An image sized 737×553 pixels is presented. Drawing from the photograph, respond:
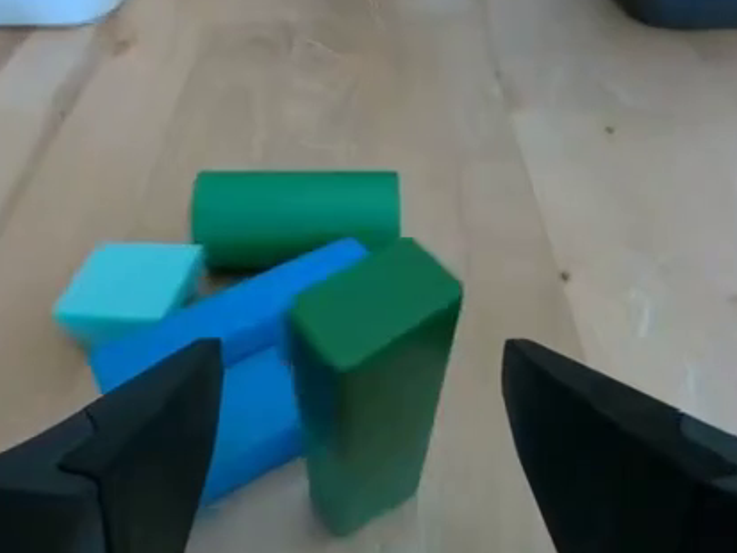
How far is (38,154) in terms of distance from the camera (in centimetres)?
21.9

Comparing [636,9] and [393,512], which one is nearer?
[393,512]

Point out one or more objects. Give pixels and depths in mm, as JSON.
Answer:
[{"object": "blue bar", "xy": [248, 309], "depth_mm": 146}, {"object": "green cylinder", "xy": [295, 214], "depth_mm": 165}, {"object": "upright green block", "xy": [372, 382], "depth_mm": 87}, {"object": "light blue cube", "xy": [129, 288], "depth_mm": 154}]

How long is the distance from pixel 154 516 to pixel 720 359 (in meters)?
0.156

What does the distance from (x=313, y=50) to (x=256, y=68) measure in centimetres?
3.1

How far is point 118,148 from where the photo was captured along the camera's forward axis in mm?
222

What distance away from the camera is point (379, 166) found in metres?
0.218

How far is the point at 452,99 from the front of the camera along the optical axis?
249 mm

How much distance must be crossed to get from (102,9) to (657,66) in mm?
277

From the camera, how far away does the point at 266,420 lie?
13.4cm

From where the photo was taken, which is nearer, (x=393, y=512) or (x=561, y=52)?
(x=393, y=512)

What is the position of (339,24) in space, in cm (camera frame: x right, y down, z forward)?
(-1.5, -13.1, 29.5)

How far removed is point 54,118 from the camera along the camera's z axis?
23.5cm

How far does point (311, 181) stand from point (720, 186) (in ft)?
0.485

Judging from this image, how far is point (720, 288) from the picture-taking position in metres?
0.184

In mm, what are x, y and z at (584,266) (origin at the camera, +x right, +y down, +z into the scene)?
(67, -3, 188)

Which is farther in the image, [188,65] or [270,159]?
[188,65]

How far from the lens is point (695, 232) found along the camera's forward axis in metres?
0.200
